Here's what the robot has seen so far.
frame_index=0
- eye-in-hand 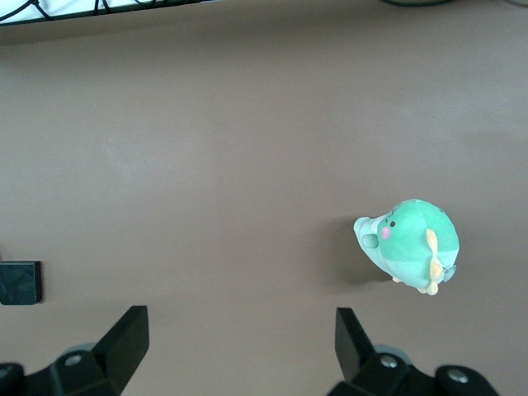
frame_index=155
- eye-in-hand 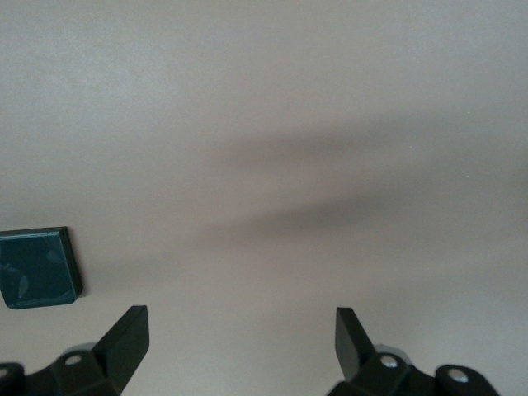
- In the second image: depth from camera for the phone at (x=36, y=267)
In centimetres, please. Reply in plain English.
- Roughly 32.2 centimetres from the viewpoint.
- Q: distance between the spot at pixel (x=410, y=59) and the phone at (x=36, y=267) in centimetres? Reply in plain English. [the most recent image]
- Estimated: 42.9 centimetres.
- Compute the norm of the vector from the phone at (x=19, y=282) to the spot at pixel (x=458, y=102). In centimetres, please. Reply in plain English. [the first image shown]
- 89.9 centimetres
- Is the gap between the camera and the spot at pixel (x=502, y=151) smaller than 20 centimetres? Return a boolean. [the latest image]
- False
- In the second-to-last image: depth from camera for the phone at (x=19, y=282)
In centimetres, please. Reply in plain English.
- Somewhere near 61.4 centimetres.
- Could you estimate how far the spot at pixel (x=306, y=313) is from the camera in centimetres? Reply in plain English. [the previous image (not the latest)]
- Approximately 61.1 centimetres.
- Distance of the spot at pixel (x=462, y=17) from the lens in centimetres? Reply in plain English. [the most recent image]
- I'd estimate 30.4 centimetres.
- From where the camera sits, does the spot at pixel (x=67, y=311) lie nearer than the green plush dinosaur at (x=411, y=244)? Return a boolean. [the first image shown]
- False
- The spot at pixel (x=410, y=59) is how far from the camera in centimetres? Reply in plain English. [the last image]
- It's about 31.1 centimetres away.
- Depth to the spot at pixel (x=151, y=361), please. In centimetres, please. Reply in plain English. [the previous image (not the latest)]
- Roughly 62.8 centimetres.
